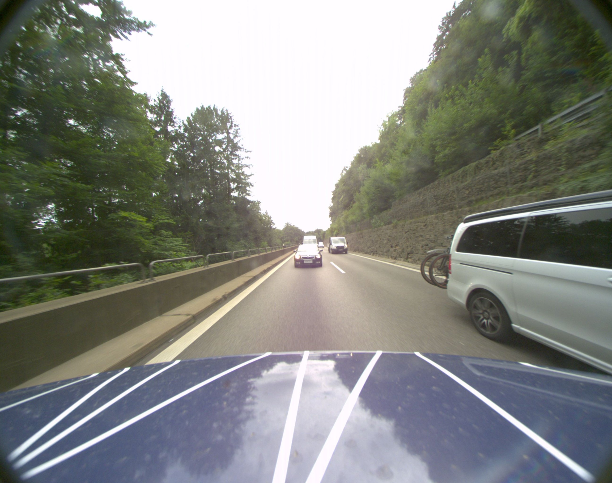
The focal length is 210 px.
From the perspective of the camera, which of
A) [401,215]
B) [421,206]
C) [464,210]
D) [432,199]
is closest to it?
[464,210]

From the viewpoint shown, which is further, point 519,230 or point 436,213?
point 436,213

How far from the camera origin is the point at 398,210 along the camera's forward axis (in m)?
19.4

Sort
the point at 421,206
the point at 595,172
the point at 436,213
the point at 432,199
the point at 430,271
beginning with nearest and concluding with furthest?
the point at 430,271 → the point at 595,172 → the point at 436,213 → the point at 432,199 → the point at 421,206

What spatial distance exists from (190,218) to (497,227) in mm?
21200

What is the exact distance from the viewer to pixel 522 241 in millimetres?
2785

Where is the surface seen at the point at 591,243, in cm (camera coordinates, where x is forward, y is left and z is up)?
(293, -389, 1)

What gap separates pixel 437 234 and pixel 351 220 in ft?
112

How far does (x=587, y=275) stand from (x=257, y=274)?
10.1 meters

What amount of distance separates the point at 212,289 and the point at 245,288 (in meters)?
1.39

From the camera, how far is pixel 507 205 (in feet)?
24.2

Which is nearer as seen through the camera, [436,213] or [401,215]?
[436,213]

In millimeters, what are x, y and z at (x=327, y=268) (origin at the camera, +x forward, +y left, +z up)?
(12835, -1185, -1493)

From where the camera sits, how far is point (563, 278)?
229cm

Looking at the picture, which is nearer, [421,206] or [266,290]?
[266,290]

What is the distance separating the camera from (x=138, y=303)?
384 cm

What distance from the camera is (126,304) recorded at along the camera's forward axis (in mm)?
3615

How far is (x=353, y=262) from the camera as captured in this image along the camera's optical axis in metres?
16.4

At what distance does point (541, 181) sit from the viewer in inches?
277

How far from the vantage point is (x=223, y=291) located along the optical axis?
7.12 metres

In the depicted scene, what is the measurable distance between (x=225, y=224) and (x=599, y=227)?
27050 mm

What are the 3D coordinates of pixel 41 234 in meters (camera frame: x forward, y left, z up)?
(6.51, 8.04, 0.28)

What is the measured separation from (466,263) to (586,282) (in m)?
1.59
